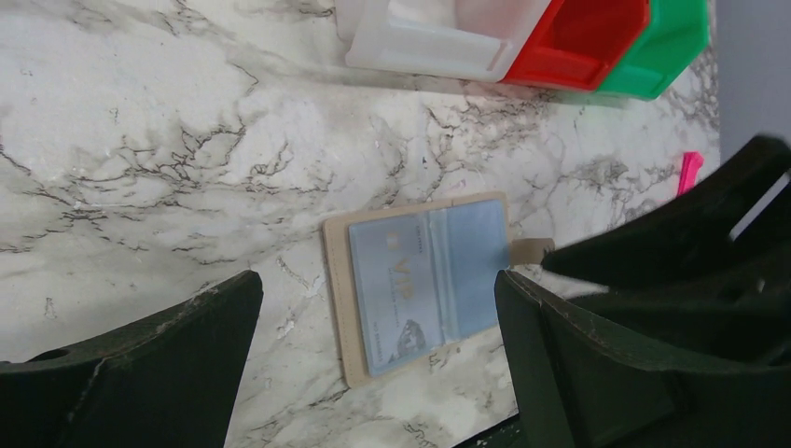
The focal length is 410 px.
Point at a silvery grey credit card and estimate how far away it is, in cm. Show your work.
Pixel: (391, 245)
Opposite edges: (387, 219), (406, 361)
Size in pixels = sqrt((406 - 387)^2 + (361 - 219)^2) = 143 px
Physical size ≈ 9.4 cm
Distance from the camera = focal length * physical size / size in pixels = 410 * 9.4 / 143 = 27.0 cm
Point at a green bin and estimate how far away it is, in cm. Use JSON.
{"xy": [673, 37], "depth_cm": 37.9}
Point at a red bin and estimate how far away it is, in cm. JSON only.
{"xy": [586, 32], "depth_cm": 33.2}
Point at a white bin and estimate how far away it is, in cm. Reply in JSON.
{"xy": [463, 46], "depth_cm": 24.3}
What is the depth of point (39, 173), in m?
0.16
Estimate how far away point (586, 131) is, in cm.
39.9
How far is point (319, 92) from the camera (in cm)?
23.5
